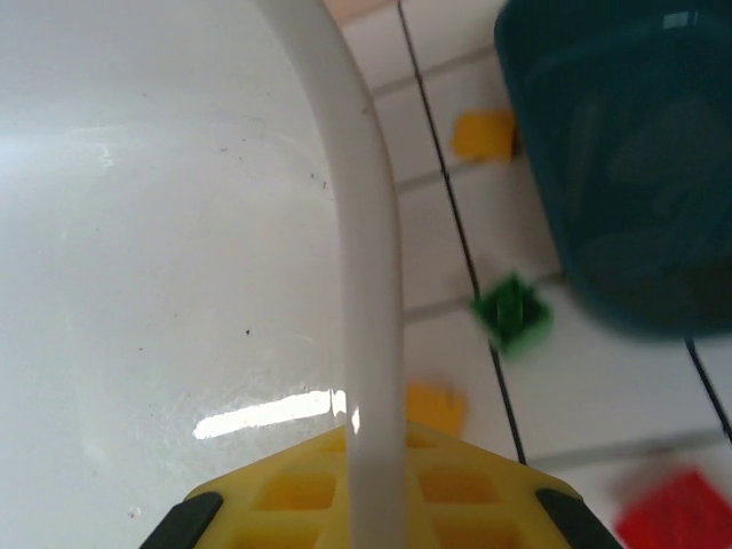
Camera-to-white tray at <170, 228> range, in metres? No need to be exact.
About 0.15 meters.

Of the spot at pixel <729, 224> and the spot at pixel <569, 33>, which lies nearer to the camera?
The spot at pixel <729, 224>.

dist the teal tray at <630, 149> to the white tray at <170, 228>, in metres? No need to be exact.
About 0.28 meters.

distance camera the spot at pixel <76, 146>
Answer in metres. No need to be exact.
About 0.16 meters.

